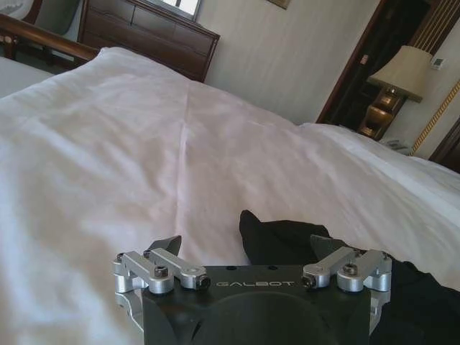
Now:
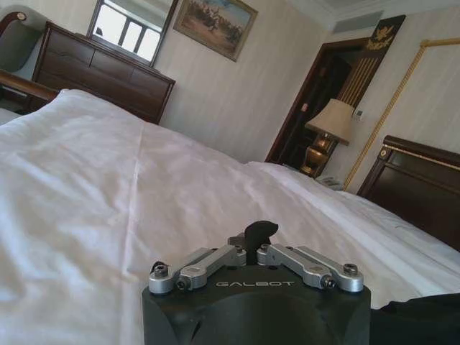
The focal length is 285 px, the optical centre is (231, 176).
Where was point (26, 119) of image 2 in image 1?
[59, 79]
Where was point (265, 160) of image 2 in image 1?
[317, 121]
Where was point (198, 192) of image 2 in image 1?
[258, 162]
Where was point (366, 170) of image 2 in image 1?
[443, 131]
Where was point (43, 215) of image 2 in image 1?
[62, 206]
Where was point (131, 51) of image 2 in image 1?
[173, 5]
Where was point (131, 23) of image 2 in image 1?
out of view
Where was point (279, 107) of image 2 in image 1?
[335, 60]
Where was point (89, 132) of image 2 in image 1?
[129, 92]
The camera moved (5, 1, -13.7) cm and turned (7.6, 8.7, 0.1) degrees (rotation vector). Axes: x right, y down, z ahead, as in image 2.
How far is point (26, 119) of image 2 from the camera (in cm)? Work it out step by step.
In image 1: (59, 79)
Lens distortion: small
Without the rotation = (59, 79) rotated by (-7.6, -8.7, -0.1) degrees = (2, 112)
Disparity in x = 2 - 26 = -24 px
Pixels from centre = 2 - 231 = -229 px
Depth = (focal length * move right - pixels from centre * move ahead) / disparity = (285 * 5 - (-229) * (-13.7)) / (-24) = (1425 - 3137.3) / (-24) = -1712.3 / (-24) = 71.3 cm
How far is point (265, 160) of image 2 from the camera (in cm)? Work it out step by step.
In image 1: (317, 121)
Lens distortion: small
Without the rotation = (317, 121) rotated by (-7.6, -8.7, -0.1) degrees = (270, 161)
Disparity in x = 270 - 265 = 5 px, too small to triangulate
Depth ≈ 387.9 cm
